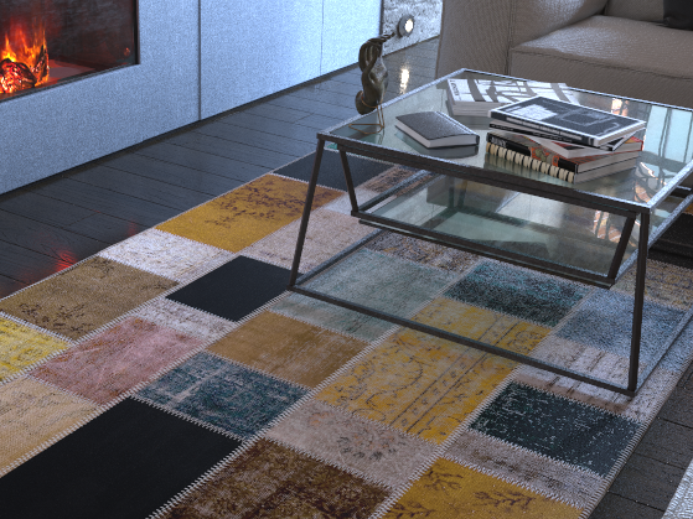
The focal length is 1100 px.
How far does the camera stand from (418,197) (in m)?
2.73

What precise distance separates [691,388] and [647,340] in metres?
0.20

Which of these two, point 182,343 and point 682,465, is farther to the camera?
point 182,343

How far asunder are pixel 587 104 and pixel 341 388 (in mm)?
1059

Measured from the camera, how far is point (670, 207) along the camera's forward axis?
2.75 meters

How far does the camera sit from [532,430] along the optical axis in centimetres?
213

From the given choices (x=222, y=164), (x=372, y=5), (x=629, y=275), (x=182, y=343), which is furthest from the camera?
(x=372, y=5)

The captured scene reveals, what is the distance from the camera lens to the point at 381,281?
271 cm

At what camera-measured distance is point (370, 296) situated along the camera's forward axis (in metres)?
2.63

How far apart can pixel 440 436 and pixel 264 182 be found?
1419mm

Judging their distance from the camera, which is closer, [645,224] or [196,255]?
[645,224]

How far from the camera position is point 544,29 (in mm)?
3667

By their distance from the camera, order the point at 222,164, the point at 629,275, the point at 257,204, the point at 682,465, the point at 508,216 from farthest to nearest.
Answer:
the point at 222,164 > the point at 257,204 > the point at 629,275 > the point at 508,216 > the point at 682,465

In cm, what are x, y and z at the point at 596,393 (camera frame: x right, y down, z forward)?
(51, 27, 227)

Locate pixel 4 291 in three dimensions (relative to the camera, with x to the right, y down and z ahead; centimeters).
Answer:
(-81, 8, 258)

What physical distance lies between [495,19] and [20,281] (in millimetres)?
1784

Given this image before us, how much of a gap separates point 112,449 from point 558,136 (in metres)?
1.08

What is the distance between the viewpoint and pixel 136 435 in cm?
204

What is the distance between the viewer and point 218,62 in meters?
3.86

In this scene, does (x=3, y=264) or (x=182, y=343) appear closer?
(x=182, y=343)

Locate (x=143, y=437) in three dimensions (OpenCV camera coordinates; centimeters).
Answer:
(-38, 33, 204)

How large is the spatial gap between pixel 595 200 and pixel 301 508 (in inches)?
33.2

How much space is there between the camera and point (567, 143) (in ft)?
7.43
